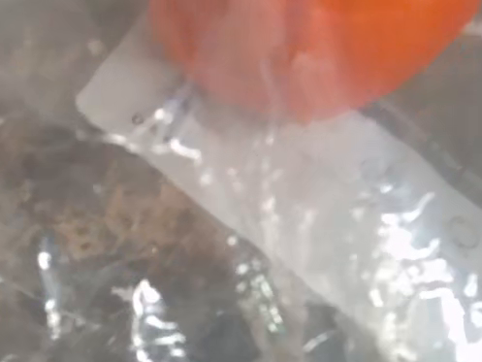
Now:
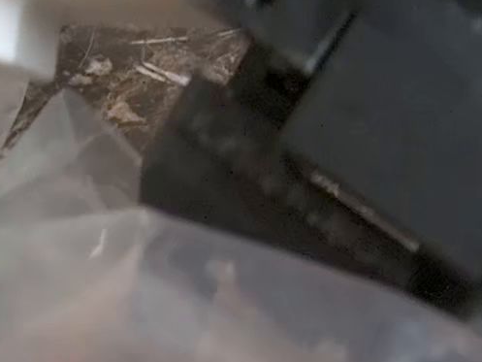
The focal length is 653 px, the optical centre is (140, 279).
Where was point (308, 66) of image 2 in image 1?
moved
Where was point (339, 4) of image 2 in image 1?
moved
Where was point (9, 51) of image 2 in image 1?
moved
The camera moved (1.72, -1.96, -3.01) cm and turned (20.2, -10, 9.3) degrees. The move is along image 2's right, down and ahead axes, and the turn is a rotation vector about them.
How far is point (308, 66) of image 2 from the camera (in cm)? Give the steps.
Match in image 1: it moved, so can't triangulate
Estimated depth ≈ 7.4 cm
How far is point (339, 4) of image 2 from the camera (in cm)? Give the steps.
Match in image 1: it moved, so can't triangulate
Estimated depth ≈ 7.2 cm
